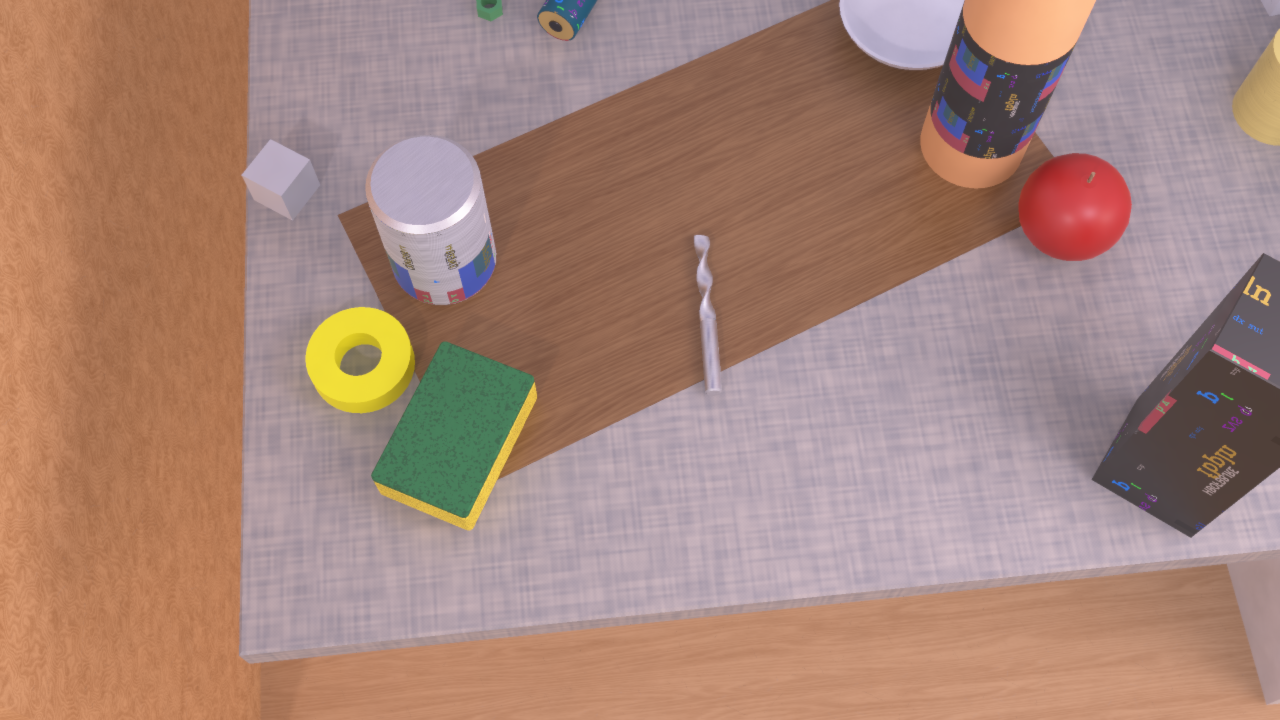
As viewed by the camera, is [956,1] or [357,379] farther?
[956,1]

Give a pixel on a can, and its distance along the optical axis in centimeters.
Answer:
(432, 218), 87.0 centimeters

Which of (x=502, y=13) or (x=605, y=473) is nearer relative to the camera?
(x=605, y=473)

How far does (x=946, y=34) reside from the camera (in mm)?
1055

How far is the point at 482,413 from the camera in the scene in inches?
35.37

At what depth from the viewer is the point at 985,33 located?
33.89 inches

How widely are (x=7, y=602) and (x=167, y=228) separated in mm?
528

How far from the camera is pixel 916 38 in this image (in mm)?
1054

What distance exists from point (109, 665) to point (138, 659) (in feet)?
0.224

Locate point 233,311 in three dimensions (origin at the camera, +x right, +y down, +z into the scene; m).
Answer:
(-0.466, -0.056, 1.578)

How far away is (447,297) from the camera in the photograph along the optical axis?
95.4 cm

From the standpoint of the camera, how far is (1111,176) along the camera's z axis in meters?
0.932

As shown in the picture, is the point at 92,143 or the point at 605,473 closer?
the point at 605,473

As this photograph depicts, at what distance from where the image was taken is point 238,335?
1.591 m

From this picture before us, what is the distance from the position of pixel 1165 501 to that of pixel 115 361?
836 mm

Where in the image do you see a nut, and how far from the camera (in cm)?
(489, 12), 105.9 cm

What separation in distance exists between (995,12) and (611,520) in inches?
15.77

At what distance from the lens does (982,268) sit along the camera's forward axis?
0.980 meters

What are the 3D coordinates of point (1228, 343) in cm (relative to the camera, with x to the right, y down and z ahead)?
(30.9, -0.9, 72.4)
